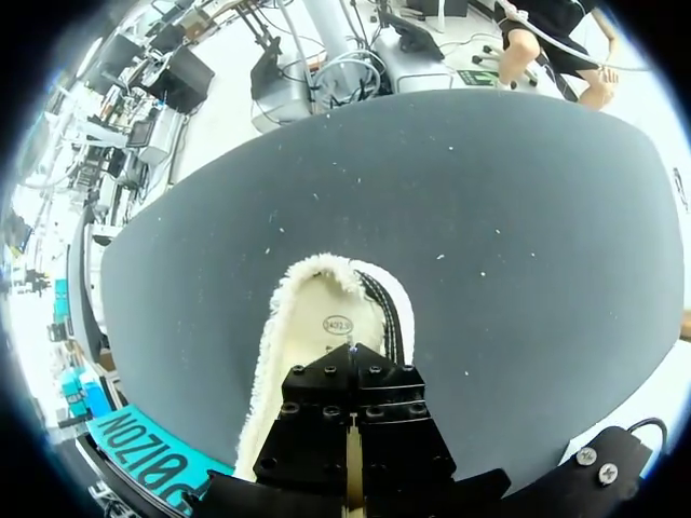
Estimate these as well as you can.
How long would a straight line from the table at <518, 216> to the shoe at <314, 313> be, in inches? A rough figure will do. 6 inches
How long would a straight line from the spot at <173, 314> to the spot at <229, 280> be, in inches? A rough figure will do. 4 inches
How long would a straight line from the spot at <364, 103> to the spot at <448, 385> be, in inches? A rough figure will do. 9 inches
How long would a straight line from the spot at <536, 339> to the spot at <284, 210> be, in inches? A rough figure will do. 8 inches
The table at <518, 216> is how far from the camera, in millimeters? 124 millimeters
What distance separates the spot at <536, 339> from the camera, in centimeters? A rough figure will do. 12 centimeters
